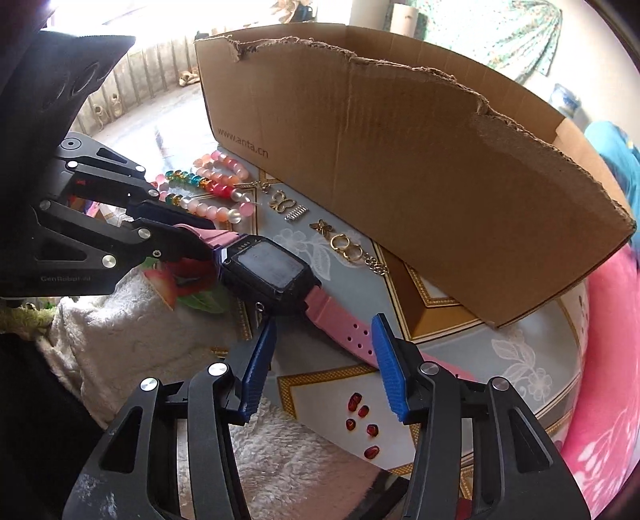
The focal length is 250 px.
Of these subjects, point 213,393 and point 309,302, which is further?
point 309,302

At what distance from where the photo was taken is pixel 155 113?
3.988 feet

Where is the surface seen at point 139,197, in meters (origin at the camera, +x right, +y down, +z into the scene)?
(-0.133, -0.046, 0.132)

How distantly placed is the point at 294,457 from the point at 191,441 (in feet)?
0.276

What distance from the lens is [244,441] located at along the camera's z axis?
0.102 m

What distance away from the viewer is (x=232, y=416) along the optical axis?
0.186 ft

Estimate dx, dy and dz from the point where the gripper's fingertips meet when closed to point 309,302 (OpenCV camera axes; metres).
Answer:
(-0.011, -0.015, 0.003)

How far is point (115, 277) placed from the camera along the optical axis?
92mm

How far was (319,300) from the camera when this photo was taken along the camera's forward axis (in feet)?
0.448

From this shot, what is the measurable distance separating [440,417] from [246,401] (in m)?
0.055

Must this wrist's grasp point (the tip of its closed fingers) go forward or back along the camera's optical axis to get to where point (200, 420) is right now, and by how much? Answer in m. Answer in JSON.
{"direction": "back", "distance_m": 0.080}

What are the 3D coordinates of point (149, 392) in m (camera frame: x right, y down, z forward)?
(-0.057, 0.041, 0.055)

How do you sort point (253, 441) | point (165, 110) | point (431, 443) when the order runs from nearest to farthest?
1. point (431, 443)
2. point (253, 441)
3. point (165, 110)

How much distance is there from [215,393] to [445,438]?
0.064 metres

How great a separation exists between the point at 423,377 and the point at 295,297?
0.075 m

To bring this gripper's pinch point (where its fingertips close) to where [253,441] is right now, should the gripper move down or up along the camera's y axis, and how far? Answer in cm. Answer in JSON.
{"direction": "down", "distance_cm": 5.9}

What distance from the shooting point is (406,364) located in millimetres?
79

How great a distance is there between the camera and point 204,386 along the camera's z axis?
6.1cm

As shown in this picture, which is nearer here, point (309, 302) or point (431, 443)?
point (431, 443)

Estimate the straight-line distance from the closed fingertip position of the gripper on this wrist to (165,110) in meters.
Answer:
1.959

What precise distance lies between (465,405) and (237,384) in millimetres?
71

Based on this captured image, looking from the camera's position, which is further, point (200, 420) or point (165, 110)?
point (165, 110)

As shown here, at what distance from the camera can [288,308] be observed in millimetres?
122

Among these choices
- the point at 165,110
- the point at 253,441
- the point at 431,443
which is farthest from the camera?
the point at 165,110

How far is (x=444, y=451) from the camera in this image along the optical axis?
4.1 centimetres

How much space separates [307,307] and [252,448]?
0.086 m

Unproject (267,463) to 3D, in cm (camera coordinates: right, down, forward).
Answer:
(-3.2, 10.6, 9.6)
